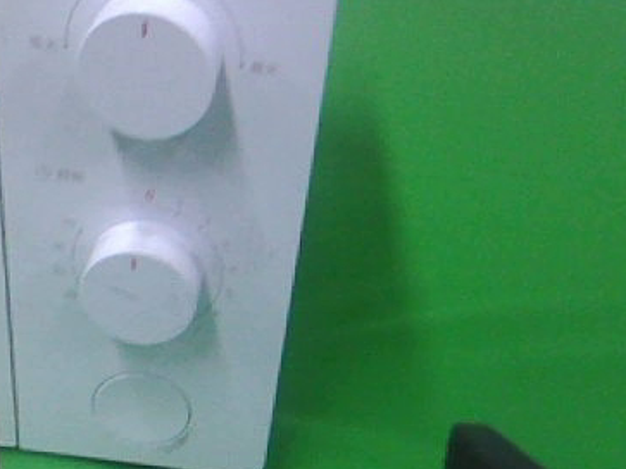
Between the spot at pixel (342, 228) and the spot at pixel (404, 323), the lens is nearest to the spot at pixel (404, 323).
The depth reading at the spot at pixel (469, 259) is 51.7 cm.
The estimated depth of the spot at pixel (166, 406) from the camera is 30.4 cm.
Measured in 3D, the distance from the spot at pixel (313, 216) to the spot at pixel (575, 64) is 41.1 cm.
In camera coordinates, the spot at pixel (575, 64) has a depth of 83.2 cm.
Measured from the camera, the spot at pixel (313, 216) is 53.0 cm away.
